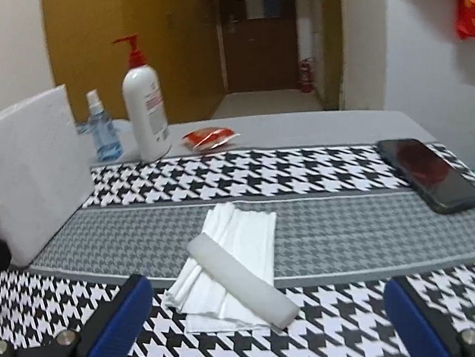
If this photo were flipped horizontally, left to right, would the dark phone be on the left or right side of the long white foam strip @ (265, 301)?
A) left B) right
A
Suppose you stand behind the camera facing the same way. Which shoulder, left or right, is the dark phone closer to?
A) left B) right
B
Leaving out the nearer of the long white foam strip and the dark phone to the camera, is the long white foam strip the one left?
A) yes B) no
B
Scanning the photo from top to bottom, which of the dark phone or the long white foam strip would you reach first?
A) the long white foam strip B) the dark phone
B
If the gripper ignored the item closer to the image's top edge, which of the dark phone or the long white foam strip would it pick?
A) the long white foam strip B) the dark phone
A
